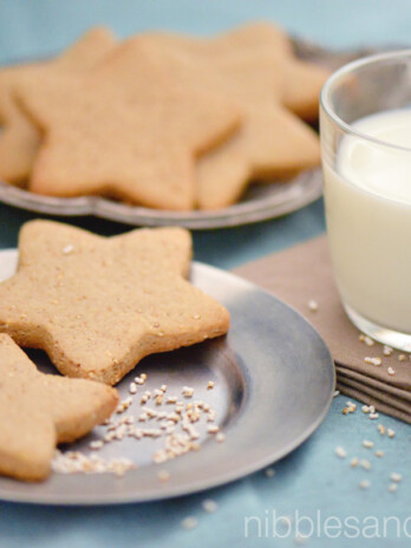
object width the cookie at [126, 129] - 0.082 m
